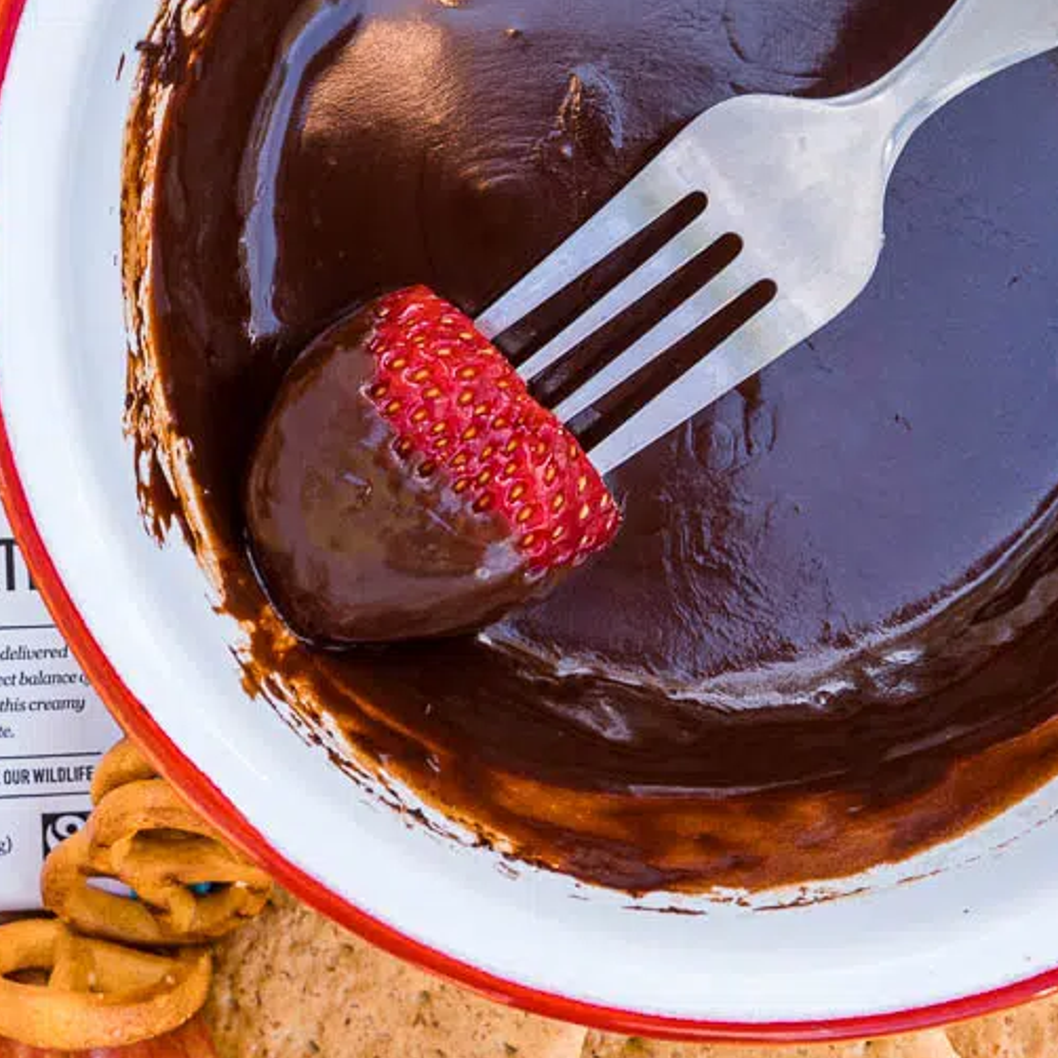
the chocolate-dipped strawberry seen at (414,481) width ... 4.1cm.
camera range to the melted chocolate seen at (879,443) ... 29.5cm.
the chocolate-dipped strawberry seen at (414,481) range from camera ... 26.7cm.
